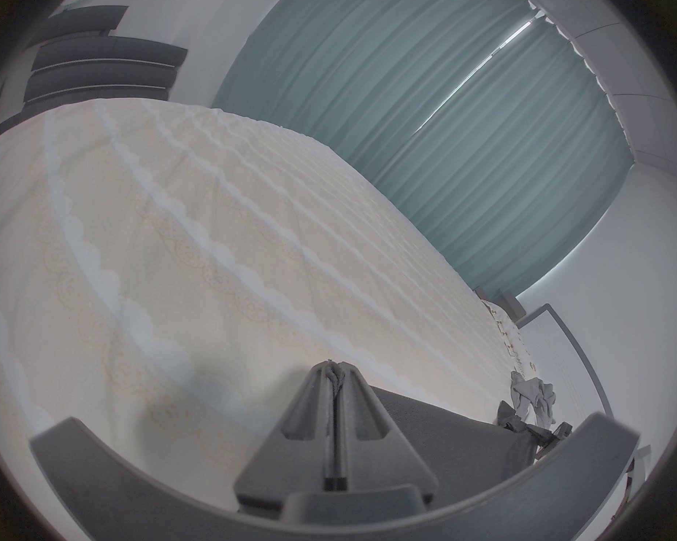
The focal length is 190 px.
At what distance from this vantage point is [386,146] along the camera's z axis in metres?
1.164

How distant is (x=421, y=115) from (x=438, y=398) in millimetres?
1523

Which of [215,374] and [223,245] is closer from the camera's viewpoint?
[215,374]

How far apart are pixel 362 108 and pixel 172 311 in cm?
154.8

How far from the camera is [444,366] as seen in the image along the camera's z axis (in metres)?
0.236

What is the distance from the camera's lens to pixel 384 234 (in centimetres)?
43.8

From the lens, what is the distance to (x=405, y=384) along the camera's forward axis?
0.163m

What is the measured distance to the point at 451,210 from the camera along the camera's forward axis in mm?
1266

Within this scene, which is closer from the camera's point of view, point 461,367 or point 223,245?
point 223,245

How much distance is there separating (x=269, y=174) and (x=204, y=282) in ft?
0.726

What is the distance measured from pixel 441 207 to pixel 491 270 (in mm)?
759

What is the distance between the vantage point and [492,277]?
1437mm

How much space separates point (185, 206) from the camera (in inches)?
4.97

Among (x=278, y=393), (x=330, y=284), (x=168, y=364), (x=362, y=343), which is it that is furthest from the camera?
(x=330, y=284)

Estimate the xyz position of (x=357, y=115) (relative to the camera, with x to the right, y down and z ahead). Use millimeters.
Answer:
(140, -1094, 1103)

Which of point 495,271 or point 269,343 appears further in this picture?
point 495,271

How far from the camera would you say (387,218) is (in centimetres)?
59.7

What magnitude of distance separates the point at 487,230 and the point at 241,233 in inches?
67.01

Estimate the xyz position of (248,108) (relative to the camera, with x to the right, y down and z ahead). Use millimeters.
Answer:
(-754, -1379, 1192)

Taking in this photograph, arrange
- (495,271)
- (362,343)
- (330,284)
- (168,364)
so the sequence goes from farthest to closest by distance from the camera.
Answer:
(495,271)
(330,284)
(362,343)
(168,364)

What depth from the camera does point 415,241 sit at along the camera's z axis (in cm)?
70.3

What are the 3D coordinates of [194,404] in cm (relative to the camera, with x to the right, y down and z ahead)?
(-6.6, 6.2, 6.2)

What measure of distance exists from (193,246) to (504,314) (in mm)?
1668
